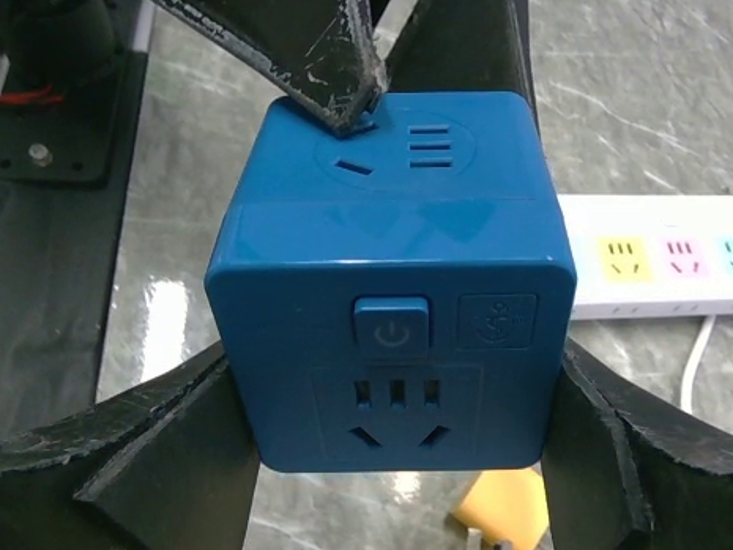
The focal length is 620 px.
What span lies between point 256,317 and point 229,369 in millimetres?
19

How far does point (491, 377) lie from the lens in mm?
108

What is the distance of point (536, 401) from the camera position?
0.368 feet

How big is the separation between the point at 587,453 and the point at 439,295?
33 millimetres

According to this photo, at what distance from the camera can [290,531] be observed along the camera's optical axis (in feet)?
1.06

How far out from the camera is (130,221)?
15.42 inches

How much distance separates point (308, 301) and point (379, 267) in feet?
0.04

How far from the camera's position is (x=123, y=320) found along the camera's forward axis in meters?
0.36

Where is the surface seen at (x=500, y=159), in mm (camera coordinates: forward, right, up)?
(113, 25, 21)

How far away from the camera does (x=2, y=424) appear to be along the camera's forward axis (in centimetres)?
33.0

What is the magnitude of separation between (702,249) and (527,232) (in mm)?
345

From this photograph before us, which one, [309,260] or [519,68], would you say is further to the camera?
[519,68]

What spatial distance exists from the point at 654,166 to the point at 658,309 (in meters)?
0.14

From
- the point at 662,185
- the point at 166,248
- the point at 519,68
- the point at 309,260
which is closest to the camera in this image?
the point at 309,260

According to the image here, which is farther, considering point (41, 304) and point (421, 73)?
point (41, 304)

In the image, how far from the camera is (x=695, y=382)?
0.38 m

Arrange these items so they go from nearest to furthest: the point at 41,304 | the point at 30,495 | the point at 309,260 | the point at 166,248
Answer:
1. the point at 30,495
2. the point at 309,260
3. the point at 41,304
4. the point at 166,248

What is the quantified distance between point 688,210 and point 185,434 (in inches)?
15.36

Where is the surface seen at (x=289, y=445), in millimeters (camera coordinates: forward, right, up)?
(125, -15, -34)

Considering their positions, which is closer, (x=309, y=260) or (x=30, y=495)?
(x=30, y=495)

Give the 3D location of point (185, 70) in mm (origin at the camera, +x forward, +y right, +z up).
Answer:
(450, -128, 146)

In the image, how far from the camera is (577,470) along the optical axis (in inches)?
3.89

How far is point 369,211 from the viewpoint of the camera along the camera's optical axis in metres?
0.10
